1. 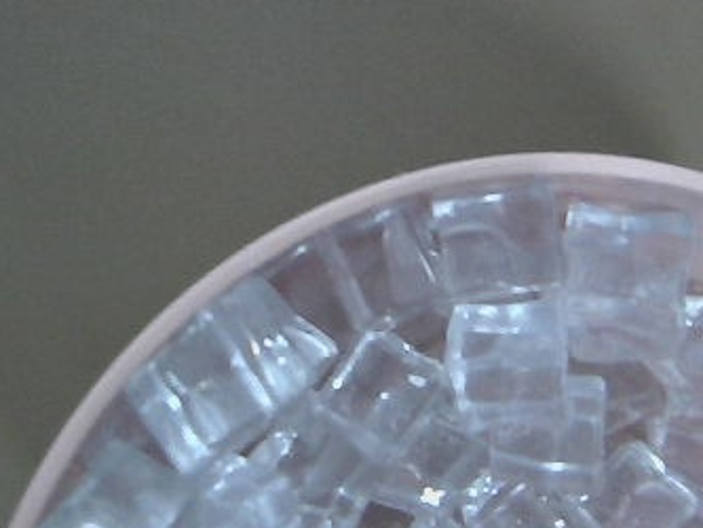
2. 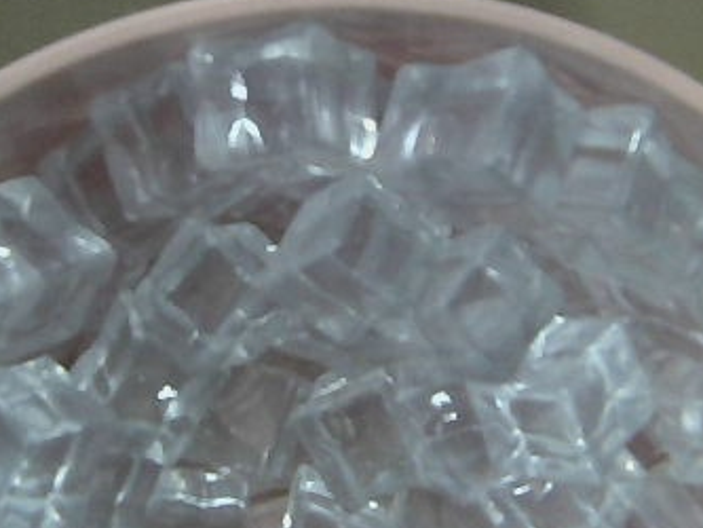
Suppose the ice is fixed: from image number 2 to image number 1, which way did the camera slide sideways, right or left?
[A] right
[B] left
[B] left
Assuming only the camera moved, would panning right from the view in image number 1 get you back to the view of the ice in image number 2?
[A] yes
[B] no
[A] yes
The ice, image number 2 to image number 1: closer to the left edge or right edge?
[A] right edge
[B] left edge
[A] right edge
